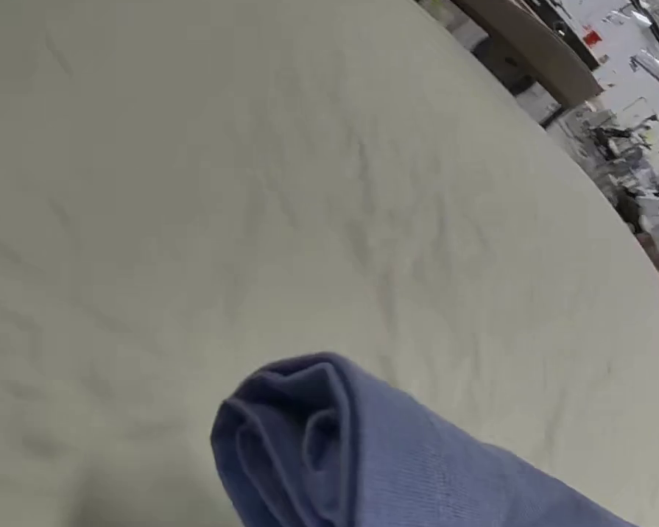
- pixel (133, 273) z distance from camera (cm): 18.6
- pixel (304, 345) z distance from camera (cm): 21.3
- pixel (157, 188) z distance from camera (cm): 21.6
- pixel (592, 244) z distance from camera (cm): 64.2
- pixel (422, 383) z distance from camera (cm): 24.1
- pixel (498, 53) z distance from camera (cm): 102.4
